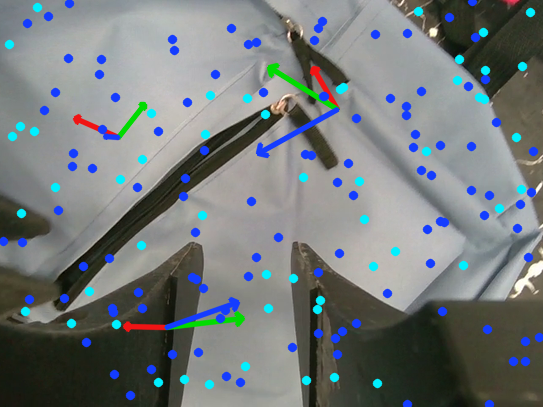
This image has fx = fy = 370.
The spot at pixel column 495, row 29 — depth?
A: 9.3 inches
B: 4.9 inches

A

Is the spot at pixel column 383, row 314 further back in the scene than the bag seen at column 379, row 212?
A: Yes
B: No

B

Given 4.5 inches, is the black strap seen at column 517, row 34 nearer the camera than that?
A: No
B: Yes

A

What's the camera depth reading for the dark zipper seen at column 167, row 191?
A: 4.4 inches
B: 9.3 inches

B

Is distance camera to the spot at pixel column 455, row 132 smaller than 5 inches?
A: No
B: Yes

A

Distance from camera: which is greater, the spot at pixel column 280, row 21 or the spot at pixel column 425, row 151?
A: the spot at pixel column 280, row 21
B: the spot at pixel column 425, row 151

A

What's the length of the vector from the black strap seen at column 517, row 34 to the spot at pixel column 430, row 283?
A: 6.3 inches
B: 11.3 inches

A

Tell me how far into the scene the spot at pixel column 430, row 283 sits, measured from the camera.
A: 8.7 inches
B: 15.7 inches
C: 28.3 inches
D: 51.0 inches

A

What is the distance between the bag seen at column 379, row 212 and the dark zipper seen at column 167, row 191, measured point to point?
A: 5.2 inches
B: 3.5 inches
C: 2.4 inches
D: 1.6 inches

A

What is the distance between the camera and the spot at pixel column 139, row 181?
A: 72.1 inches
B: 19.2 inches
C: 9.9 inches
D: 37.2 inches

C

